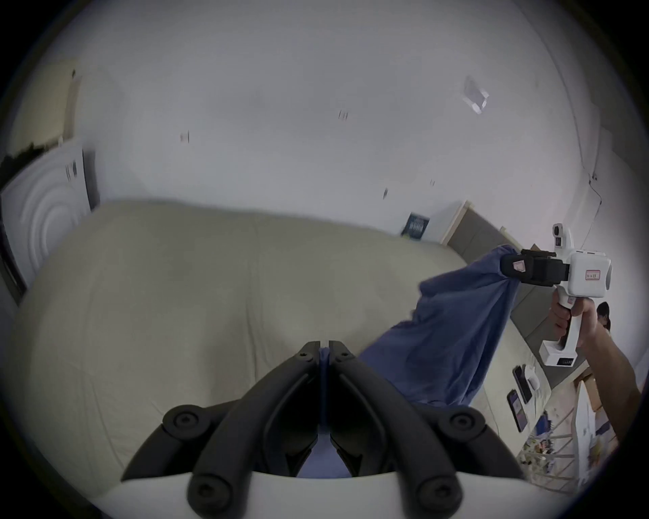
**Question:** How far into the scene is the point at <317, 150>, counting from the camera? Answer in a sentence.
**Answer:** The depth is 73.9 cm.

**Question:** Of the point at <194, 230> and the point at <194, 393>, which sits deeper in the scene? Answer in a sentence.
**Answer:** The point at <194, 230> is further.

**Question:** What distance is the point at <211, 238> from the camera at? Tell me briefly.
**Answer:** 53.7 cm or so.

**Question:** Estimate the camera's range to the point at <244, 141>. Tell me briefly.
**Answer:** About 64.3 cm.

